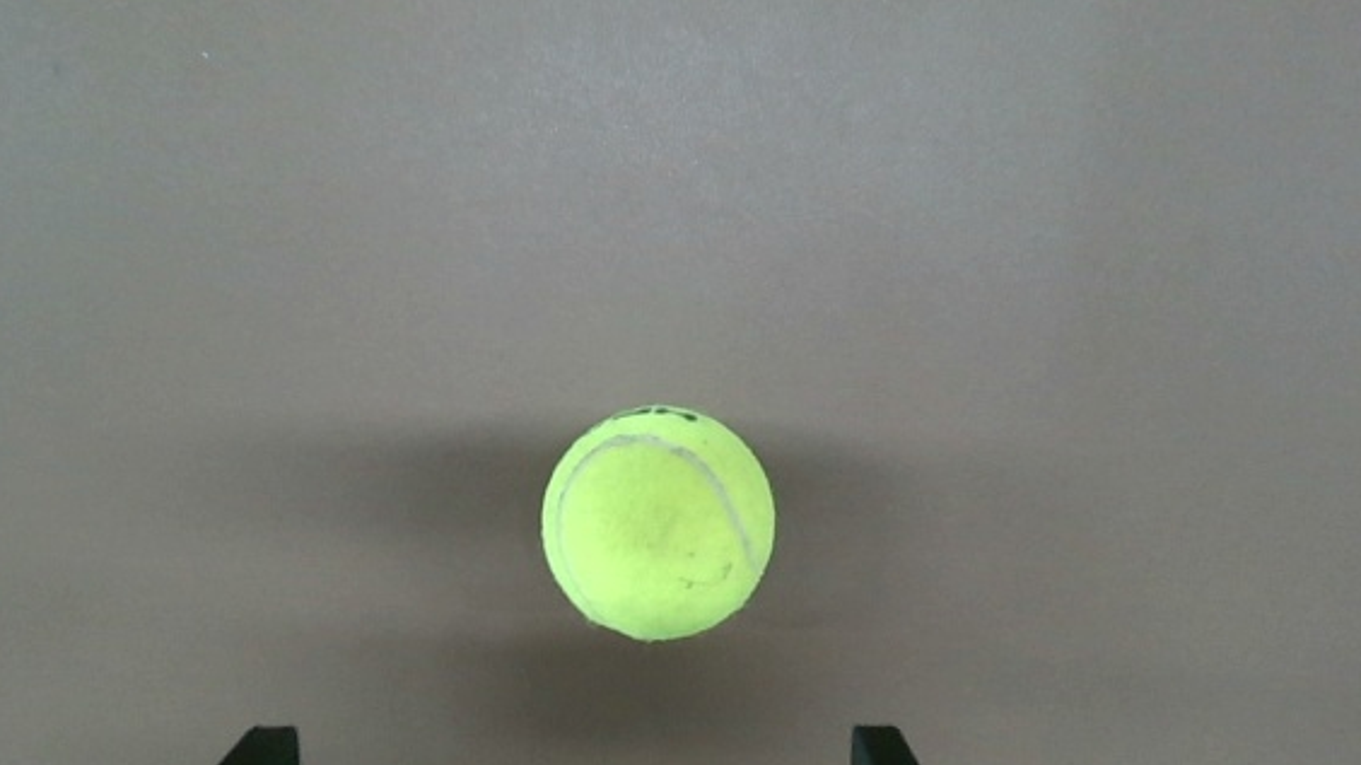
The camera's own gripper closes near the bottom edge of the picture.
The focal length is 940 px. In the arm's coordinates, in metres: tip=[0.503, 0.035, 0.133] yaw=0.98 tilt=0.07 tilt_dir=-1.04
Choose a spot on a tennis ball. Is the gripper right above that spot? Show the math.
Tennis ball: at (659, 505)
Spot straight below the gripper: (607, 578)
Gap right in the image ≈ 0.014 m
Gap up in the image ≈ 0.020 m
Image right, in the arm's axes = (cos(yaw), sin(yaw)) = (cos(0.98), sin(0.98)) = (0.557, 0.830)
Image up, in the arm's axes = (-sin(yaw), cos(yaw)) = (-0.830, 0.557)
Move = gap right * image right + gap up * image up = 0.014 * (0.557, 0.830) + 0.020 * (-0.830, 0.557) = (-0.009, 0.023) m
Target = tip + move = (0.503, 0.035) + (-0.009, 0.023) = (0.494, 0.058) m
Length of the move = sqrt((-0.009)^2 + 0.023^2) = 0.025 m
Lined up (within 0.02 m)? 0.025 >= 0.02, so no
